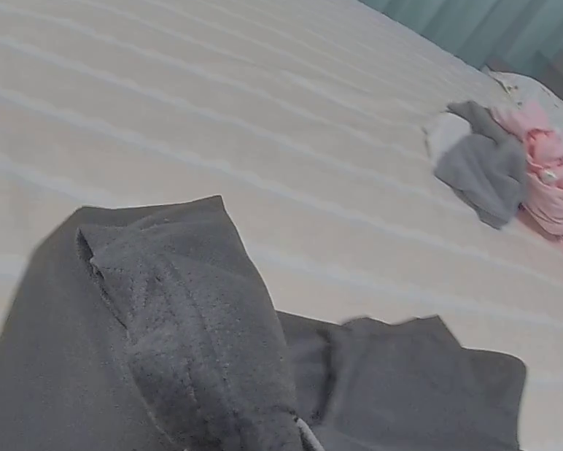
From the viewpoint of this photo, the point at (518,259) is 48 centimetres away.
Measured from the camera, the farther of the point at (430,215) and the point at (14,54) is the point at (430,215).
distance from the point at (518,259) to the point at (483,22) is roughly 142 centimetres
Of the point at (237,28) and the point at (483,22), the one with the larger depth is the point at (483,22).
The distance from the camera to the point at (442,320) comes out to 33 centimetres.
